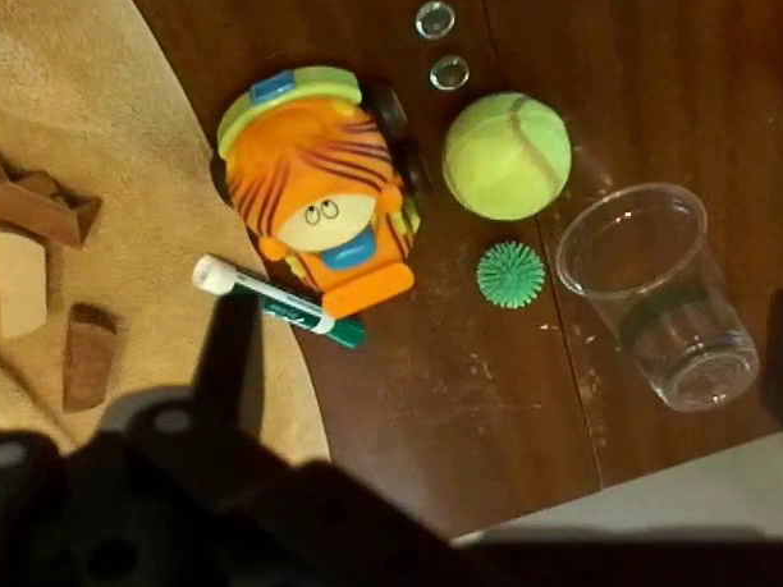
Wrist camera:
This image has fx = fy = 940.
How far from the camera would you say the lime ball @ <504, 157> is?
around 43.9 centimetres
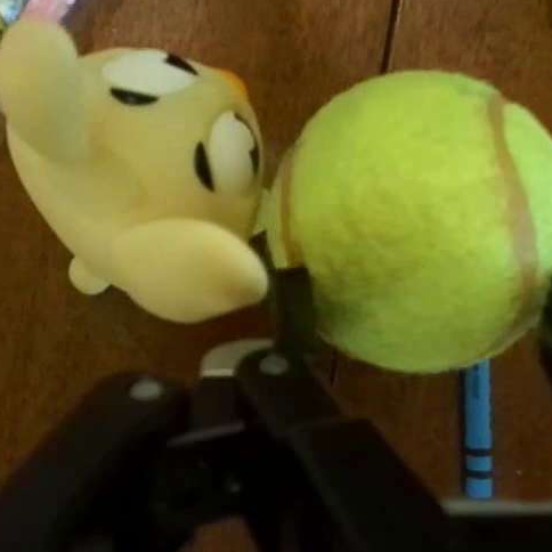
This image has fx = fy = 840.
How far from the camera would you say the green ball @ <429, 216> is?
around 14.7 centimetres
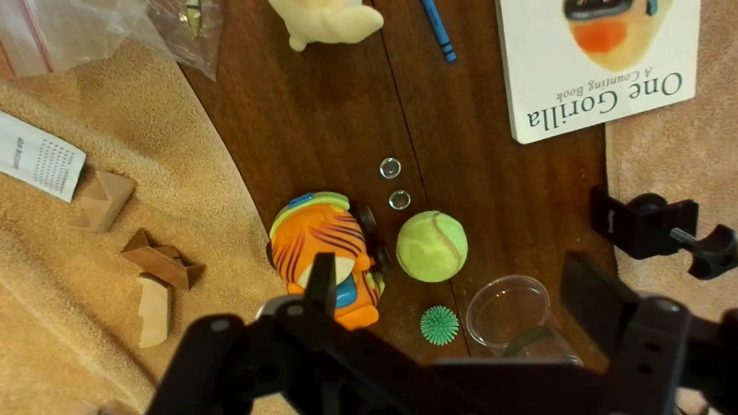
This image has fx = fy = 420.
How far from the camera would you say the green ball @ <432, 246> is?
around 34.9 centimetres
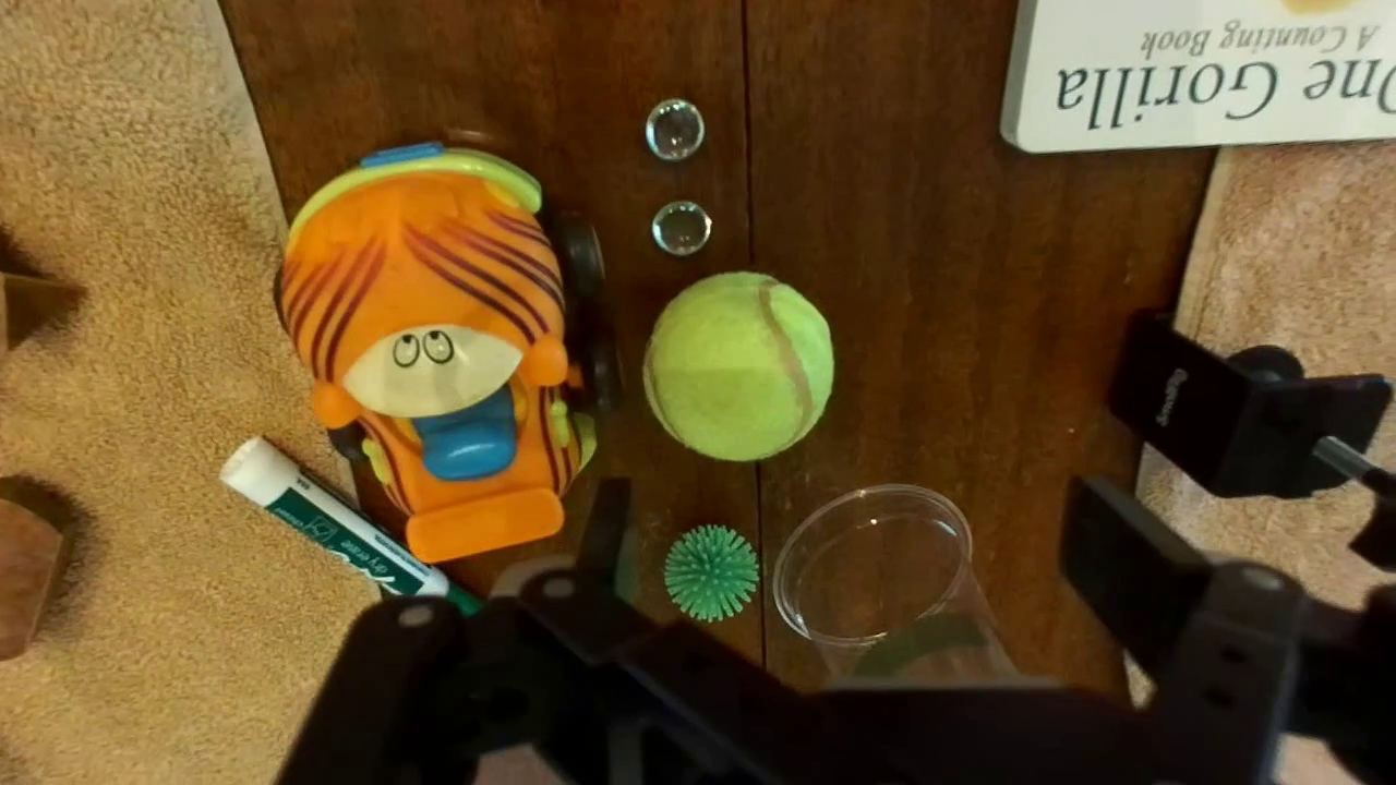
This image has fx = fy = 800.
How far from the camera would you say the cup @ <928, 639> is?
around 29.5 centimetres
